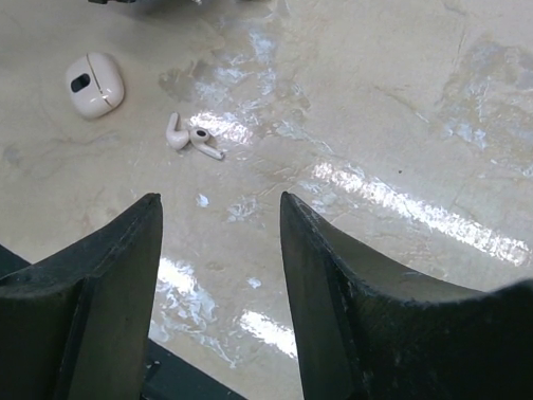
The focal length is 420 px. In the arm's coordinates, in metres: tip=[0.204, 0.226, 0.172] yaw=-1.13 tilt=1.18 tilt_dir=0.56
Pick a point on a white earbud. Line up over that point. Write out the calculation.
White earbud: pixel (199, 135)
Going straight down, the gripper lands at: (279, 238)
Offset right in the picture ≈ -0.056 m
Offset up in the picture ≈ 0.076 m
Picture right, in the arm's axes = (cos(yaw), sin(yaw)) = (cos(-1.13), sin(-1.13)) = (0.427, -0.904)
Picture up, in the arm's axes = (-sin(yaw), cos(yaw)) = (0.904, 0.427)
Move = offset right · picture right + offset up · picture up = -0.056 · (0.427, -0.904) + 0.076 · (0.904, 0.427) = (0.045, 0.083) m
Goal = tip + move = (0.204, 0.226) + (0.045, 0.083) = (0.249, 0.309) m
Distance to move = √(0.045² + 0.083²) = 0.094 m
Already lined up (within 0.02 m)? 0.094 ≥ 0.02, so no
